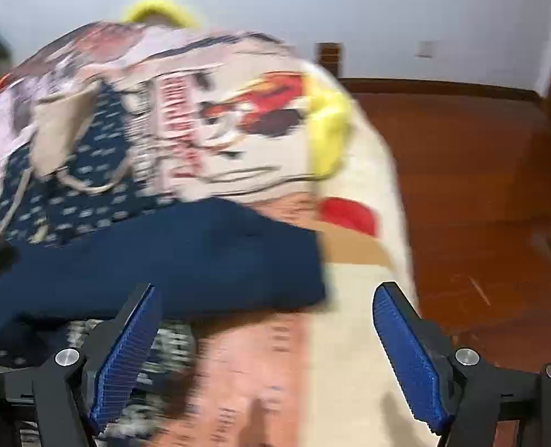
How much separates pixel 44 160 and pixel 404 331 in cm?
43.9

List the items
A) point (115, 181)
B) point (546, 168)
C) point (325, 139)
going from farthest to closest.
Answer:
point (546, 168)
point (325, 139)
point (115, 181)

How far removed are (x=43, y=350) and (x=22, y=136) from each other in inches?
20.80

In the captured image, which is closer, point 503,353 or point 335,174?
point 335,174

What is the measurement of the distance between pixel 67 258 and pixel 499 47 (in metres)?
2.018

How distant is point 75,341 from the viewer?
0.705ft

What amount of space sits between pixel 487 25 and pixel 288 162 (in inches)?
65.62

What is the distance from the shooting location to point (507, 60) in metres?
1.420

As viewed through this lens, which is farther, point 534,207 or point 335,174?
point 534,207

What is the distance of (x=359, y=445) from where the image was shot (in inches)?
7.49

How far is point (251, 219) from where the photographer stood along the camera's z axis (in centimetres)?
27.8

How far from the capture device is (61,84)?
582 millimetres

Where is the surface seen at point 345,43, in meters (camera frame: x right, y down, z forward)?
(0.334, -0.827, 1.415)

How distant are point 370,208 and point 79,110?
1.389 feet

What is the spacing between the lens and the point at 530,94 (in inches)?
61.09

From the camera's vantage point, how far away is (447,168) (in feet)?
3.971

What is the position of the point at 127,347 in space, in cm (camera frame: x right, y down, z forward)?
(-4.0, 3.5, 8.5)

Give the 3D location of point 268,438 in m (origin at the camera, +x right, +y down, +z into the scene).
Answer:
(-0.004, 0.137, 0.188)

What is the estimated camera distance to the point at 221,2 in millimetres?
1241

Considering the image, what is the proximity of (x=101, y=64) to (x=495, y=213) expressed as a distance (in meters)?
1.283

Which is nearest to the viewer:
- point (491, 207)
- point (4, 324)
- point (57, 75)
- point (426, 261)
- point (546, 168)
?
point (4, 324)

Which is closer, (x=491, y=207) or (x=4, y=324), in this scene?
(x=4, y=324)

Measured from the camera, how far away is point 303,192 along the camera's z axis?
0.348m
